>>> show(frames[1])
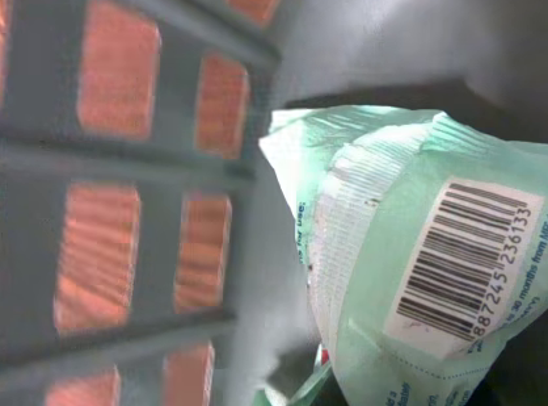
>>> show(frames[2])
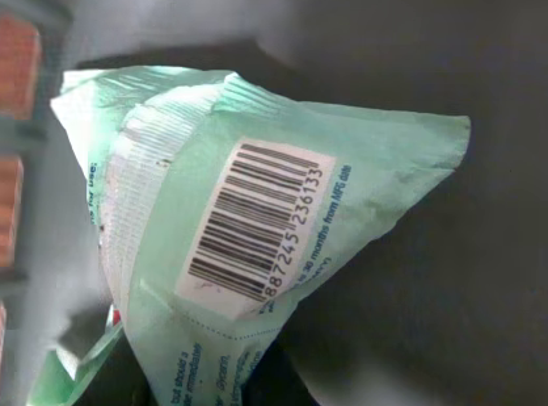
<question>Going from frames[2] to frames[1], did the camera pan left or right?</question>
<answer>left</answer>
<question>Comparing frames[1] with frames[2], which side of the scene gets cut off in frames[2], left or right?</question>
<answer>left</answer>
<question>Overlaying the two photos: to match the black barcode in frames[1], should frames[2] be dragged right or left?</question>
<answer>right</answer>
